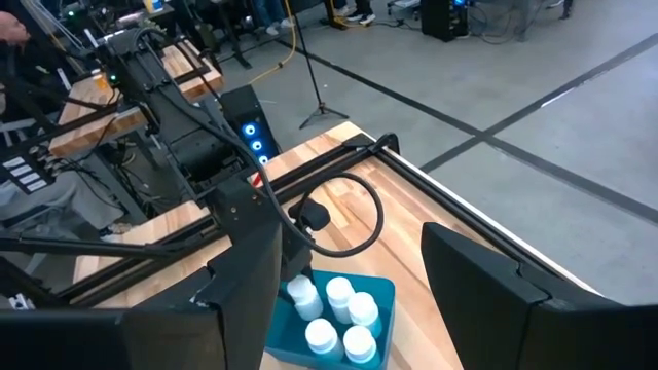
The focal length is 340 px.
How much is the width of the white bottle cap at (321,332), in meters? 0.039 m.
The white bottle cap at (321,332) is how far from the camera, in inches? 17.1 in.
